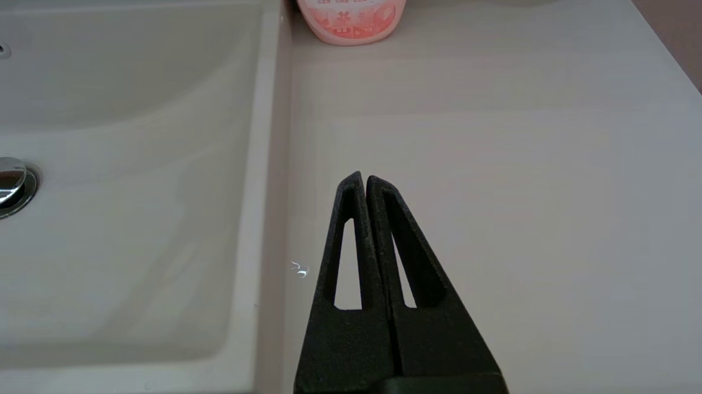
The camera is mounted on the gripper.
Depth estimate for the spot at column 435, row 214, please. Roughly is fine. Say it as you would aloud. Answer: twelve inches
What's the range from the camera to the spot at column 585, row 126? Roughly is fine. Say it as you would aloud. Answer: thirteen inches
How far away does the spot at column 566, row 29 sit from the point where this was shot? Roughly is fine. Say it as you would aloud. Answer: sixteen inches
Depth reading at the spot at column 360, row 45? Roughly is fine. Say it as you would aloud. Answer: sixteen inches
